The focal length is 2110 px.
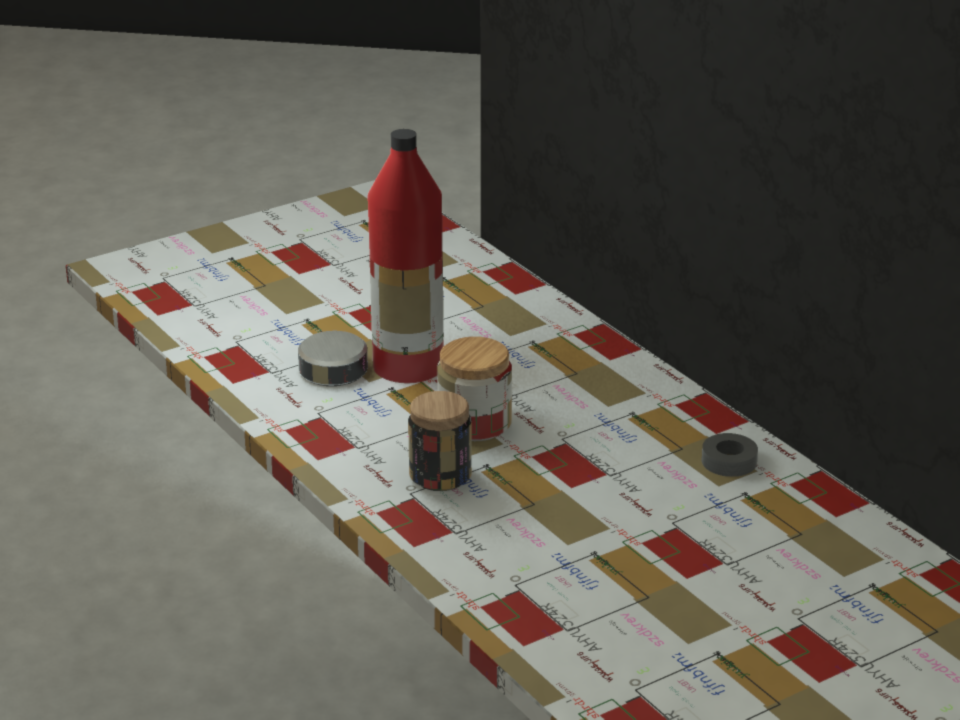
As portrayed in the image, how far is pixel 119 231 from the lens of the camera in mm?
4990

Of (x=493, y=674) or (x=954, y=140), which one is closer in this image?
(x=493, y=674)

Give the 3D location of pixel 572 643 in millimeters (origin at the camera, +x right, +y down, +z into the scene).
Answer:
(93, 285, 2127)

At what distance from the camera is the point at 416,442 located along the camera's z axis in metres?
2.343

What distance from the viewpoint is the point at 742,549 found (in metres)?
2.269

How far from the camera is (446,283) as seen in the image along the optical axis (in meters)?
2.803

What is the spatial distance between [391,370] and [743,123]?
1.759ft

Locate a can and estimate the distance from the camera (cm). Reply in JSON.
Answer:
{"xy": [332, 358], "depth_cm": 255.9}

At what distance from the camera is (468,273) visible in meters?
2.828

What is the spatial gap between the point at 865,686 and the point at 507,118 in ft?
4.187

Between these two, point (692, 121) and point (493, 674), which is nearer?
point (493, 674)

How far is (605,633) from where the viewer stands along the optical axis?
7.025ft

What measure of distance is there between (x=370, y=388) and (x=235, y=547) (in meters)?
1.368

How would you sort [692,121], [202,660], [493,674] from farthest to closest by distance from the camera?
[202,660]
[692,121]
[493,674]

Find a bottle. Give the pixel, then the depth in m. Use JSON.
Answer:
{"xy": [406, 265], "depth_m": 2.496}

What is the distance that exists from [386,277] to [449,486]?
0.293m

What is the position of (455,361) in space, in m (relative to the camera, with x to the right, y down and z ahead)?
(-0.028, 0.002, 2.426)

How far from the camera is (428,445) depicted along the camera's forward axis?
91.90 inches

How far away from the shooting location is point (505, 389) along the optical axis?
2440mm
